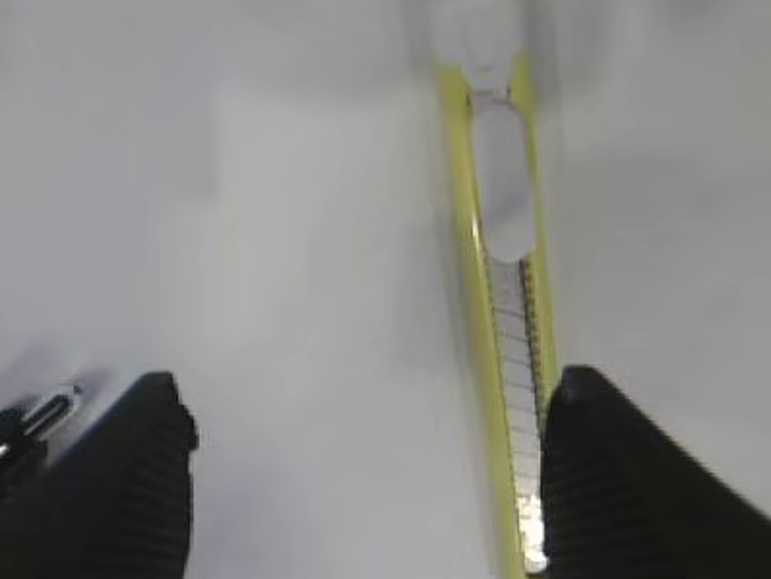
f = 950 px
[request] Going 9.8 cm along the direction the fingers point: short of the yellow utility knife located at (477, 20) still?
a: No
b: Yes
[reply] a
[request] tell me up or down in the wrist image to point at the yellow utility knife located at (477, 20)
a: down
b: up
[reply] b
[request] can u tell if the yellow utility knife located at (477, 20) is left or right of gripper
a: right
b: left
[reply] a
